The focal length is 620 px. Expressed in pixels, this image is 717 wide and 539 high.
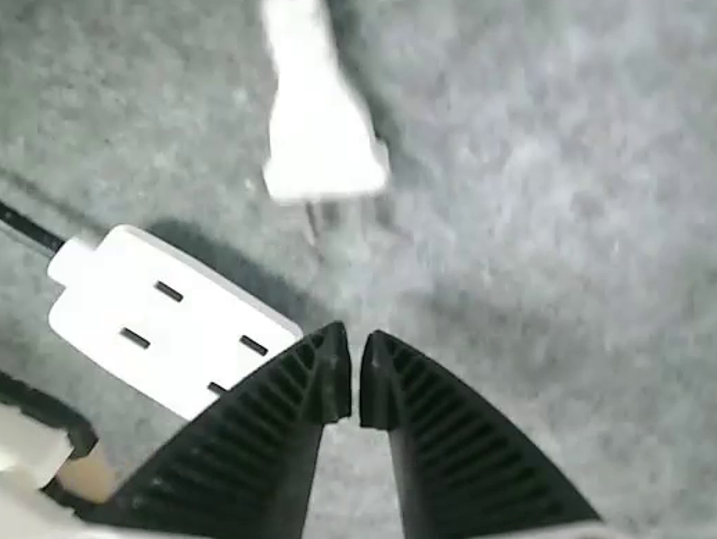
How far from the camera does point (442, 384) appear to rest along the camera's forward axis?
0.110 m

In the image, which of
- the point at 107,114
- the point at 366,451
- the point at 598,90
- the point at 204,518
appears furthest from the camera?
the point at 366,451

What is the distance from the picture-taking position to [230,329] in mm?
156

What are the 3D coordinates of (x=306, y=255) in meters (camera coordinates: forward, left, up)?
(0.146, 0.012, 0.003)

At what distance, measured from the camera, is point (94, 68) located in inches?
5.12

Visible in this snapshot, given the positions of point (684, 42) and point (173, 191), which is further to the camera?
point (173, 191)

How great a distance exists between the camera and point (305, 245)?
5.69 inches

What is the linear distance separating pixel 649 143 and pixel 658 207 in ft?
0.046

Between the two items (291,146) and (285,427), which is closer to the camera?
(285,427)

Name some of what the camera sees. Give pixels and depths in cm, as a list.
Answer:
- plug (316, 121): 12.4 cm

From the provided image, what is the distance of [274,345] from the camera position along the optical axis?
0.155 metres

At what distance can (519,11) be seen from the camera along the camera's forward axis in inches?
4.09

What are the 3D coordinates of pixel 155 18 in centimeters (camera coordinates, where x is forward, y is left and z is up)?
(12.0, 3.8, 4.8)

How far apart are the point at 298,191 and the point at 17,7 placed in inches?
2.55

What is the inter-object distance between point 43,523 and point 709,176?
19.5cm

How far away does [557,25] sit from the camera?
4.08 inches

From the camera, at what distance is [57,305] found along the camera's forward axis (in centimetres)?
16.1

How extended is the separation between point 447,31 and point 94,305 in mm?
108
